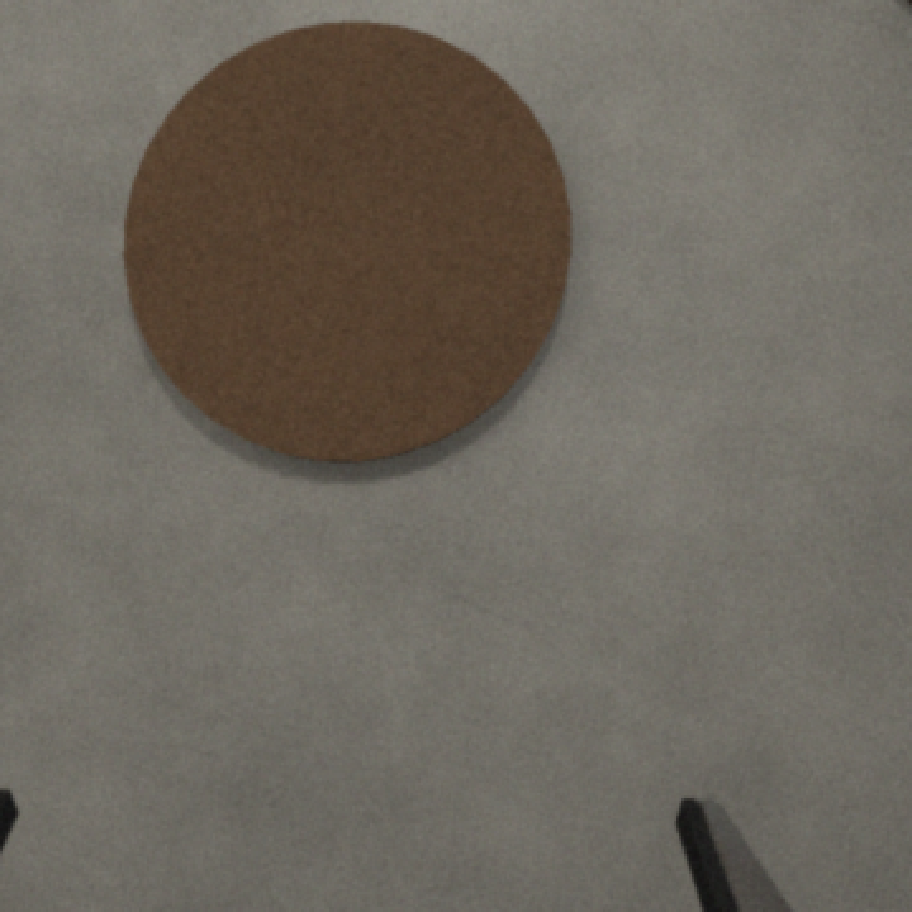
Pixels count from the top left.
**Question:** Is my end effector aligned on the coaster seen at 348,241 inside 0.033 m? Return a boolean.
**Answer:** false

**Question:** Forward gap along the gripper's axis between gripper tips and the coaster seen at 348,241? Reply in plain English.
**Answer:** Around 0.093 m forward.

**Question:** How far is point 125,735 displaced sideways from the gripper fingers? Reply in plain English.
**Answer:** 0.050 m to the left.

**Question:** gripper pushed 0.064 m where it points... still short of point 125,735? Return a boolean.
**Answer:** false

